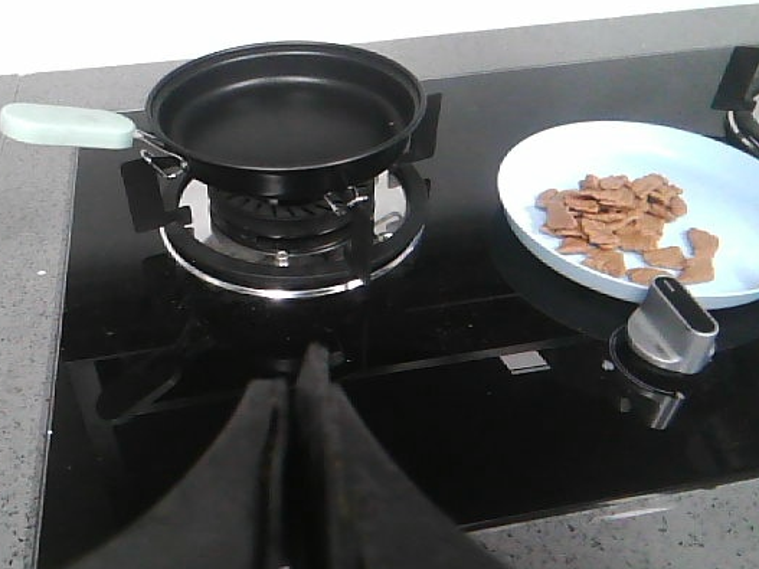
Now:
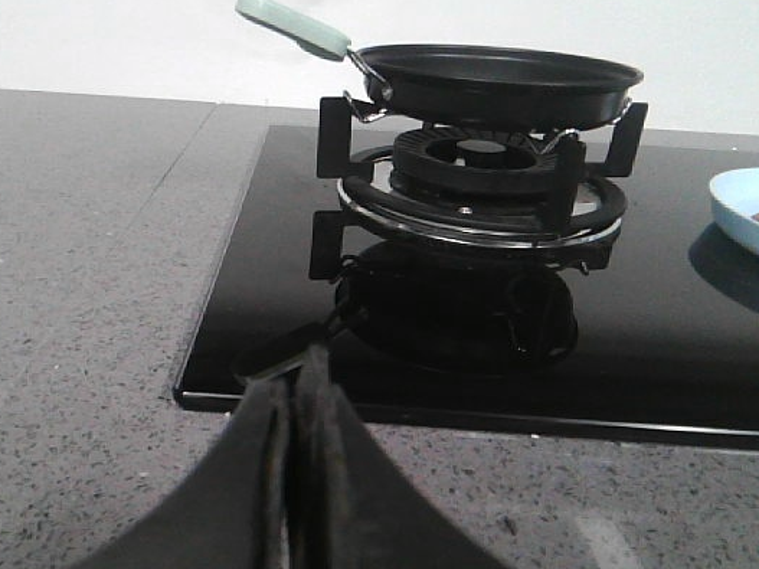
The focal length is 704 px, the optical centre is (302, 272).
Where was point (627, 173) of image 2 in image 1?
[431, 154]
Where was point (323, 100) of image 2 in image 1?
[124, 165]
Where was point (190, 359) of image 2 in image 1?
[43, 543]
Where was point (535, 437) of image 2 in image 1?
hidden
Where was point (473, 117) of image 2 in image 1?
[269, 196]
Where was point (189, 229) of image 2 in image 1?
[17, 327]
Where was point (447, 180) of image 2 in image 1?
[261, 228]
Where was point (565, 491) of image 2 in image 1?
out of view
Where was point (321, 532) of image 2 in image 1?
on the gripper
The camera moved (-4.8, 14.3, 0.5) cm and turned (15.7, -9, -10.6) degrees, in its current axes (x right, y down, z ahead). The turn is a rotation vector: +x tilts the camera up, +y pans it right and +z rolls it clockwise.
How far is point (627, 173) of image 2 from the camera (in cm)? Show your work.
Match in image 1: (431, 154)
Lens distortion: small
Without the rotation = (431, 154) rotated by (-15.7, 9, 10.6) degrees = (551, 384)
Shift in y = 384 - 173 = 211 px
Pixels from centre = 384 - 272 = 112 px
Depth = (focal length * move down - pixels from centre * move ahead) / shift = (704 * 14.3 - 112 * 0.5) / 211 = (10067.2 - 56) / 211 = 10011.2 / 211 = 47.4 cm
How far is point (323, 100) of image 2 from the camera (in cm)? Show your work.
Match in image 1: (124, 165)
Lens distortion: small
Without the rotation = (124, 165) rotated by (-15.7, 9, 10.6) degrees = (243, 339)
Shift in y = 339 - 100 = 239 px
Pixels from centre = 339 - 272 = 67 px
Depth = (focal length * move down - pixels from centre * move ahead) / shift = (704 * 14.3 - 67 * 0.5) / 239 = (10067.2 - 33.5) / 239 = 10033.7 / 239 = 42.0 cm
